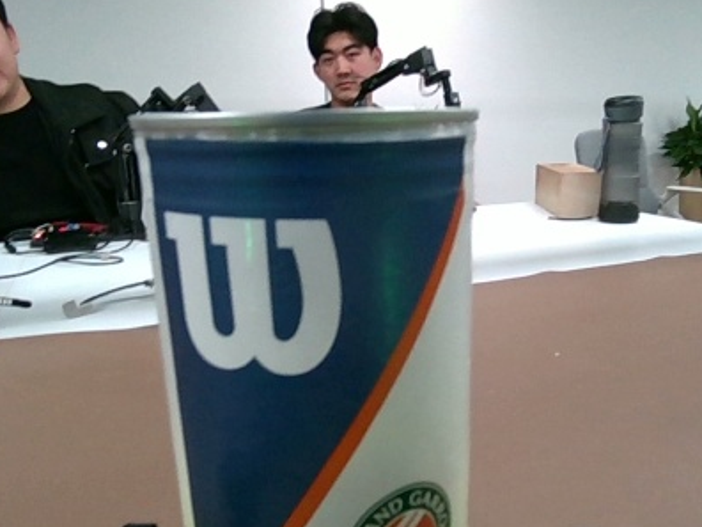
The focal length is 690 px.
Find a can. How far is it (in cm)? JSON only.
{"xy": [316, 412], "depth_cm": 13.5}
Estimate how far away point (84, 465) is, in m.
0.416
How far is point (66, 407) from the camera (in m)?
0.495
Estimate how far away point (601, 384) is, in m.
0.534
